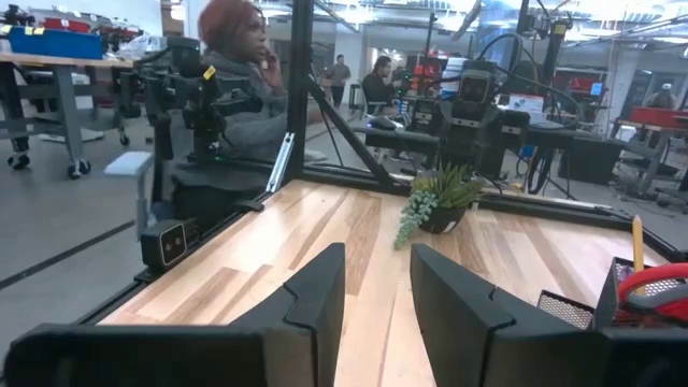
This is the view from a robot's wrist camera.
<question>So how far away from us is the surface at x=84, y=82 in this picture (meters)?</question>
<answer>3.40 meters or so.</answer>
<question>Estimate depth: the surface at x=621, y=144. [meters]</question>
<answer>4.21 meters.</answer>
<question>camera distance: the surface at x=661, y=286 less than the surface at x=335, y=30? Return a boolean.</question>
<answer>True</answer>
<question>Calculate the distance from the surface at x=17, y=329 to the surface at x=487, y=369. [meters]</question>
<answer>That's roughly 1.99 meters.</answer>
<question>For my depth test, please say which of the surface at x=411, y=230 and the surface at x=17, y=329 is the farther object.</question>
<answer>The more distant is the surface at x=17, y=329.</answer>
